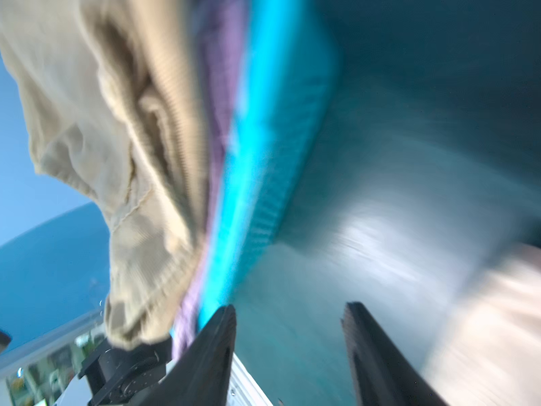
point 432,301–point 371,109 distance (m): 0.126
closest to lens, point 427,169 or point 65,248: point 427,169
real distance point 258,317 to point 427,169 (m): 0.247
